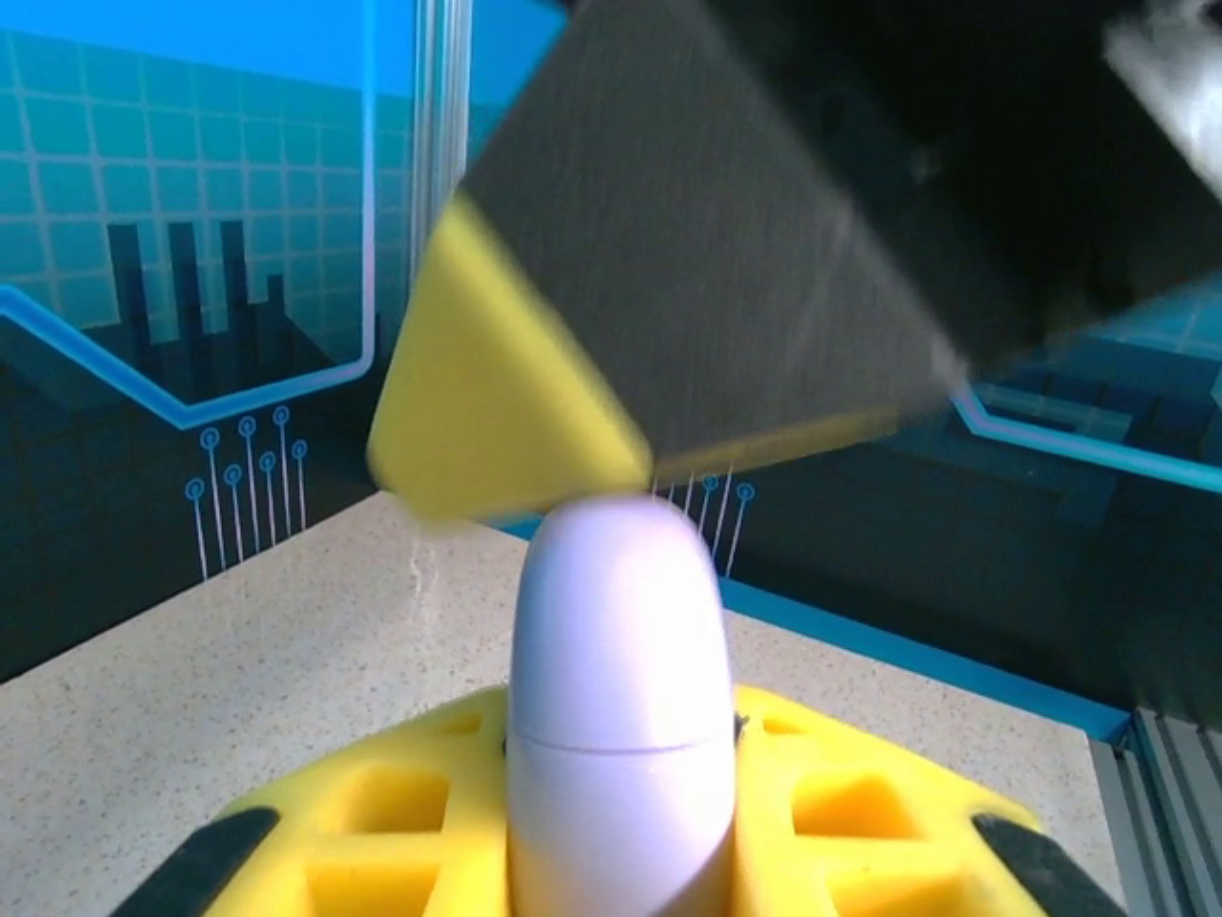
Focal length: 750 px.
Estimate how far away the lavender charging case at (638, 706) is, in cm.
6.4
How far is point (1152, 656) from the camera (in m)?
0.607
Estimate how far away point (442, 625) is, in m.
0.616
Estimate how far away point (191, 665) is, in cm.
53.6
